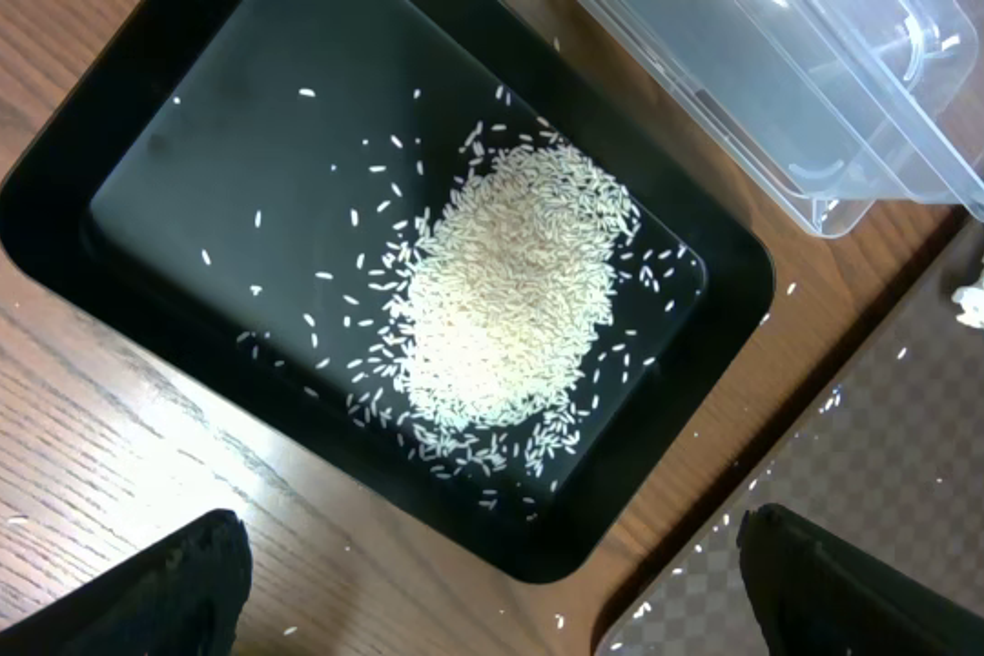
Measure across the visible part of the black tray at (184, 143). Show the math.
Physical span ~ 27.7 cm
Opposite edges: (110, 44), (694, 409)
Span in the image = sqrt((694 - 110)**2 + (409 - 44)**2) = 689 px
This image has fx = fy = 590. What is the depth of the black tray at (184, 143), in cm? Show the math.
Distance from the camera = focal length * physical span / span in the image = 590 * 27.7 / 689 = 23.7 cm
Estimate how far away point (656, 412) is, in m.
0.291
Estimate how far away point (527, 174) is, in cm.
27.6
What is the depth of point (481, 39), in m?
0.254
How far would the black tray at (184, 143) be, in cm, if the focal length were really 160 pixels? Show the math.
Distance from the camera = focal length * physical span / span in the image = 160 * 27.7 / 689 = 6.4 cm
